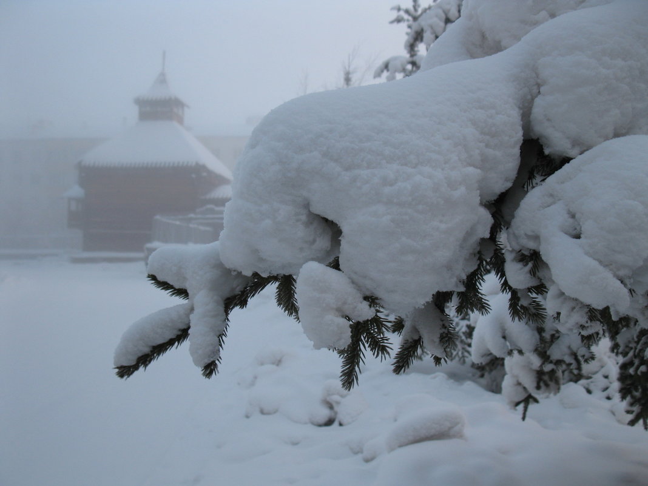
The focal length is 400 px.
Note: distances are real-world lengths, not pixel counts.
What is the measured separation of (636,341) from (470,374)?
9.64 feet

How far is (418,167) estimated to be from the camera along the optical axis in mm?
1061

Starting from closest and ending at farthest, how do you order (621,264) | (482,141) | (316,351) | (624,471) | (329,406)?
(621,264) < (482,141) < (624,471) < (329,406) < (316,351)

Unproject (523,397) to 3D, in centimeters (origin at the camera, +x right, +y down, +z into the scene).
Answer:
(153, 119, 305)

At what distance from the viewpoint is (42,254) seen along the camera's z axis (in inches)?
811

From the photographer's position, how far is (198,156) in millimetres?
20172

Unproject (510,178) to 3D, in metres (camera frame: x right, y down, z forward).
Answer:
(0.60, -0.21, 1.27)

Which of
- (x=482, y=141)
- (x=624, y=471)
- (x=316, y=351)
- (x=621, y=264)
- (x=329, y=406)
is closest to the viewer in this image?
(x=621, y=264)

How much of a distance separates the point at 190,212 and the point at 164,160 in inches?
116

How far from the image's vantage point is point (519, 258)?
4.05 ft

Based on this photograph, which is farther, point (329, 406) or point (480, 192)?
point (329, 406)

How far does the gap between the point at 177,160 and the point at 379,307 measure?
20419mm

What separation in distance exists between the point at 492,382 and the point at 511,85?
13.7 feet

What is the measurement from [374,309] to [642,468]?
87.7 inches

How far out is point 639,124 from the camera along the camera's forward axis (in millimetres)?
1350

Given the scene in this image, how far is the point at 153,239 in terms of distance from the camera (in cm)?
1659

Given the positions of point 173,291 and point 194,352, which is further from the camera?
point 173,291

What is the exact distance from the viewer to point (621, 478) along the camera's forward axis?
210 cm

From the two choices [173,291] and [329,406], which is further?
[329,406]

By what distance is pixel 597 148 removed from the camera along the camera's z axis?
1195 mm

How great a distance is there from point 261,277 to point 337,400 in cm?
326

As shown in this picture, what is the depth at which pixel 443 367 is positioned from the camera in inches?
205

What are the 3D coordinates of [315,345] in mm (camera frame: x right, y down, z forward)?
(-21, 265, 1028)
